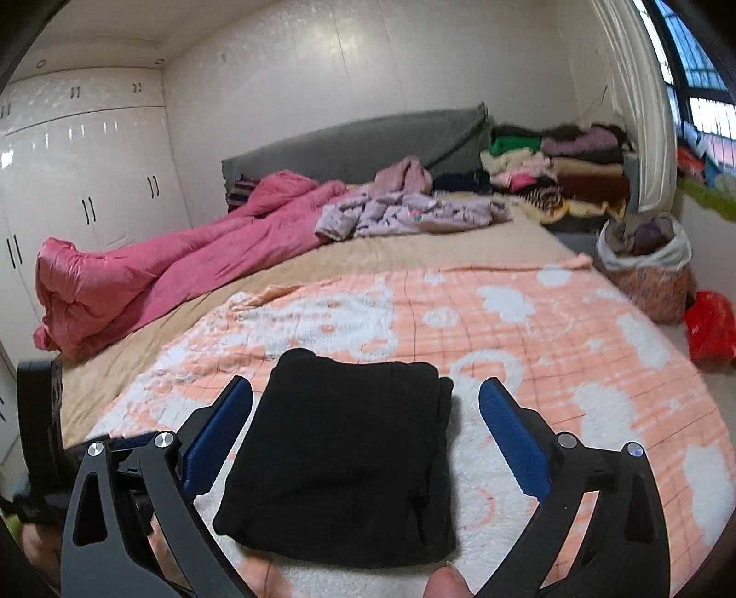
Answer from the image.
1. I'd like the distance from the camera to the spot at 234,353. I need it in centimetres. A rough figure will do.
44 centimetres
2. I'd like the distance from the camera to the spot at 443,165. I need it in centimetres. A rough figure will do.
173 centimetres
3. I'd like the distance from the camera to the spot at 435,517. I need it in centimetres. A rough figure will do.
15 centimetres
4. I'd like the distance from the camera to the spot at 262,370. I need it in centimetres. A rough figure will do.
42 centimetres
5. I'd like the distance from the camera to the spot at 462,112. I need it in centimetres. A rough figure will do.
161 centimetres
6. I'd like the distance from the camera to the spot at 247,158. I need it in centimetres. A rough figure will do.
199 centimetres
